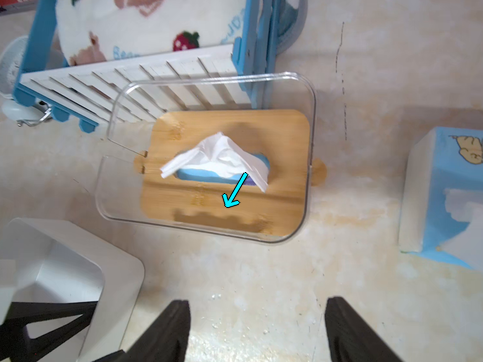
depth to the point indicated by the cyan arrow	203mm.
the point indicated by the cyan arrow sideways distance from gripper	27mm to the left.
